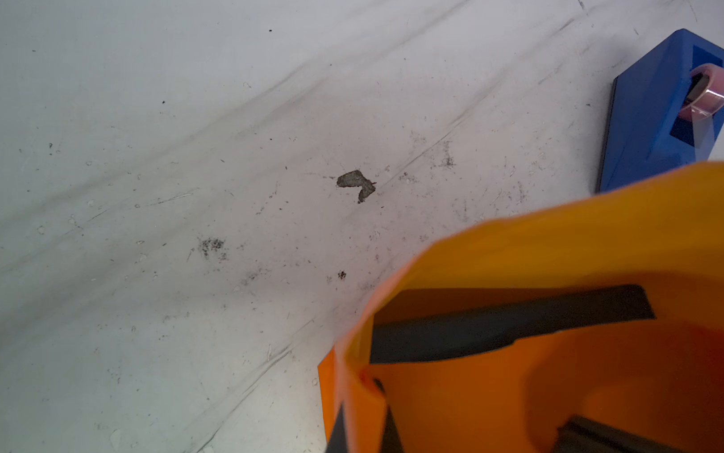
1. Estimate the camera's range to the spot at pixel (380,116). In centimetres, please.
~27.6 cm
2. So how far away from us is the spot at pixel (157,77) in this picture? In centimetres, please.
~25.6 cm
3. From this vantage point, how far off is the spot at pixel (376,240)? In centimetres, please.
~24.6 cm
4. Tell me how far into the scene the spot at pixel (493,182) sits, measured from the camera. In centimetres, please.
~27.5 cm
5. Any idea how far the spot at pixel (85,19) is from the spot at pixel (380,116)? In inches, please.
~10.3 in
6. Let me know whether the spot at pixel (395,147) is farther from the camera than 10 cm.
Yes
